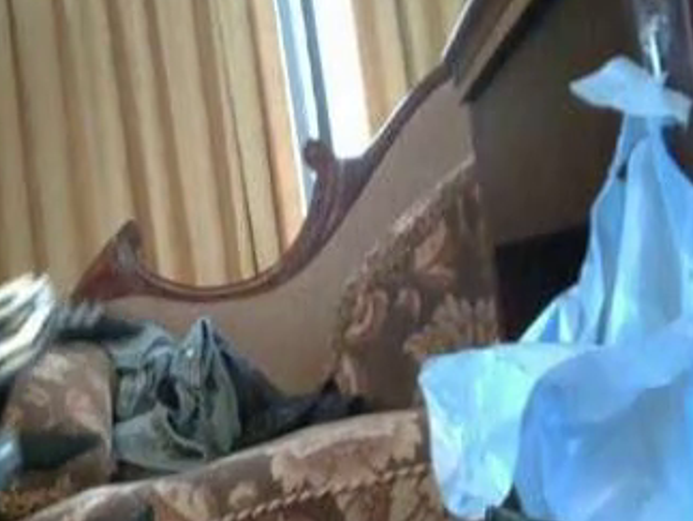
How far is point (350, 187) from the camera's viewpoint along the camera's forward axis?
2.11 meters

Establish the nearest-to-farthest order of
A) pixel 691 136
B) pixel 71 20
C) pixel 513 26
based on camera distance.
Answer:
pixel 691 136, pixel 513 26, pixel 71 20

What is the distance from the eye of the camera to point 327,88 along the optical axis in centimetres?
275.0

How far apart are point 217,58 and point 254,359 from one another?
1076 millimetres

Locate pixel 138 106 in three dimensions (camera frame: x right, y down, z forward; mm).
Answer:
(-811, -449, 2668)

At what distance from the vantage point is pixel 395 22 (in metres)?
2.70

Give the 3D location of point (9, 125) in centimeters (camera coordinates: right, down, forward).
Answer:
(-134.0, -40.4, 267.5)

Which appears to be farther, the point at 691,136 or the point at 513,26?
the point at 513,26

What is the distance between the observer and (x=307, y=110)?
274.9 cm

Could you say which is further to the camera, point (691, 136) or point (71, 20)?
point (71, 20)

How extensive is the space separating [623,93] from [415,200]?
167.6cm

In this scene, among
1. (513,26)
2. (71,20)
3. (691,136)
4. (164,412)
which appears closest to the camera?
(691,136)

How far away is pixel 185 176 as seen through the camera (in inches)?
105.59

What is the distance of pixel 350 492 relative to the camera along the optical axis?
3.355ft

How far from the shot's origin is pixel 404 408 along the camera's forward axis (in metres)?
1.61

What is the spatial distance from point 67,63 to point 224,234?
31.26 inches

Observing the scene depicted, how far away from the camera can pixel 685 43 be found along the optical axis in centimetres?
33.4

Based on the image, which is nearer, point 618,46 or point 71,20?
point 618,46

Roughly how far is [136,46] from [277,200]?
70.6 cm

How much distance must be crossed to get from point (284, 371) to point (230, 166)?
93.0 cm

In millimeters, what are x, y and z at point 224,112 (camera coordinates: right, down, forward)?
(-472, -422, 2656)

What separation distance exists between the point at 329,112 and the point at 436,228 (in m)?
1.08

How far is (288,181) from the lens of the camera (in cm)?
265.7
